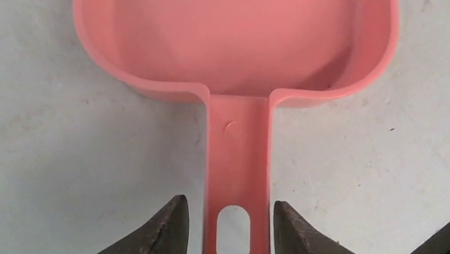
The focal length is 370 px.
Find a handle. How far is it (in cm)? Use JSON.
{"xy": [239, 114], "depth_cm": 14.4}
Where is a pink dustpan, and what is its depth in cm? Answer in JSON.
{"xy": [247, 37], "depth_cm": 18.0}
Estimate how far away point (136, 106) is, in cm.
17.8
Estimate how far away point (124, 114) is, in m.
0.177
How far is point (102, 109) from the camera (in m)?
0.177
